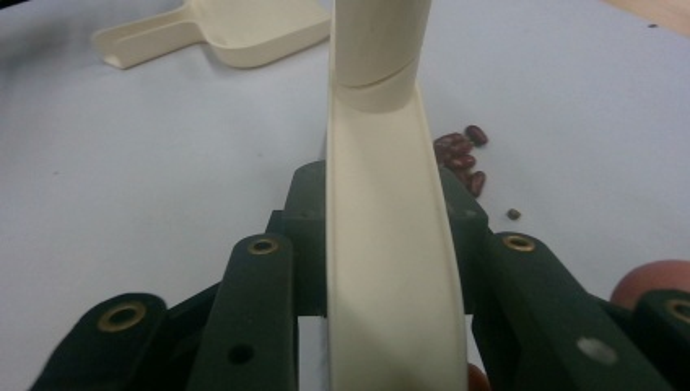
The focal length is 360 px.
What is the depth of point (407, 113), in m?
0.093
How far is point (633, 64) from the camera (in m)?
0.226
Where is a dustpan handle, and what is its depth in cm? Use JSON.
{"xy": [131, 44], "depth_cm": 27.6}
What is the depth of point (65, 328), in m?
0.158
